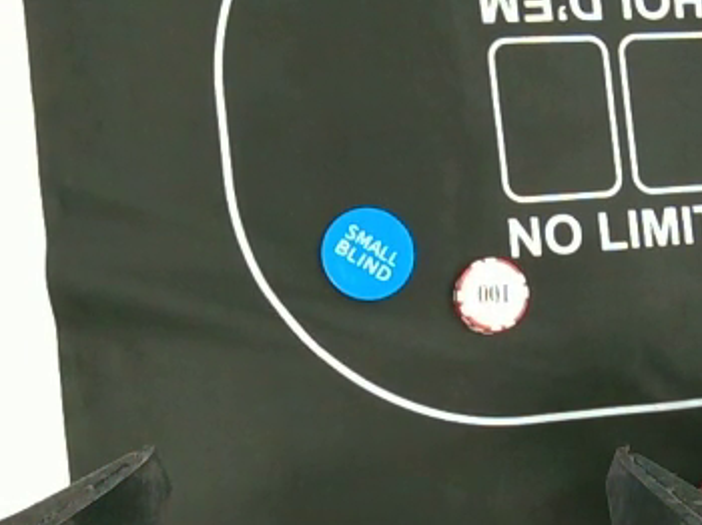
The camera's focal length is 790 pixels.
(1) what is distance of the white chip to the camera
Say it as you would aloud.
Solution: Forty-three centimetres.
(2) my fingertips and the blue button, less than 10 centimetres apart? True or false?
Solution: False.
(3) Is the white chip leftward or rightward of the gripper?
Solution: Right.
